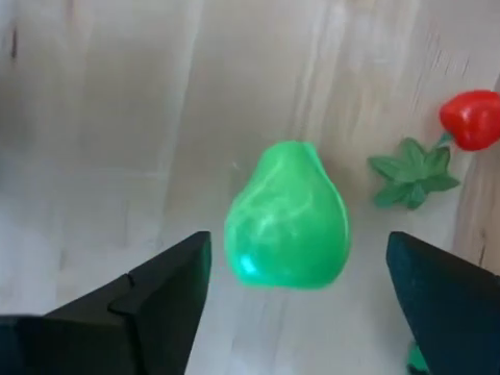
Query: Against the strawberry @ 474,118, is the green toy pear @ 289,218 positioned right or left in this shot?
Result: left
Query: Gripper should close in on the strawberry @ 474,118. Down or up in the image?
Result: up
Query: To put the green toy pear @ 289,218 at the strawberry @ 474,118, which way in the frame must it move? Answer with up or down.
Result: up
